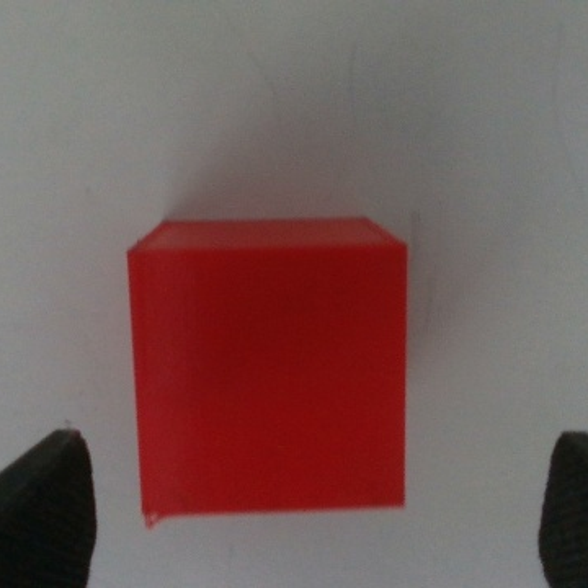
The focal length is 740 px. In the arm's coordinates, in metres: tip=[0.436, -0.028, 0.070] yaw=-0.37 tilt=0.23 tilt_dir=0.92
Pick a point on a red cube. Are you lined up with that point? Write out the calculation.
Red cube: pixel (270, 374)
Going straight down, the gripper lands at: (305, 470)
Offset right in the picture ~ -0.006 m
Offset up in the picture ~ 0.018 m
Picture right, in the arm's axes = (cos(yaw), sin(yaw)) = (cos(-0.37), sin(-0.37)) = (0.932, -0.362)
Picture up, in the arm's axes = (-sin(yaw), cos(yaw)) = (0.362, 0.932)
Move = offset right * picture right + offset up * picture up = -0.006 * (0.932, -0.362) + 0.018 * (0.362, 0.932) = (0.001, 0.019) m
New position = tip + move = (0.436, -0.028) + (0.001, 0.019) = (0.437, -0.009) m
Length of the move = sqrt(0.001**2 + 0.019**2) = 0.019 m
Lined up (within 0.02 m)? 0.019 < 0.02, so yes
